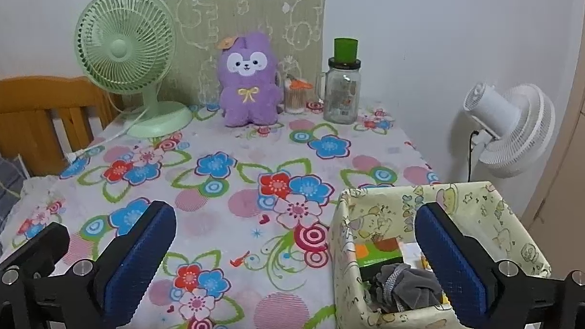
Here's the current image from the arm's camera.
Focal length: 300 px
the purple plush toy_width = 0.125m.
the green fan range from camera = 0.461m.
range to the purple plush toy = 0.630m.
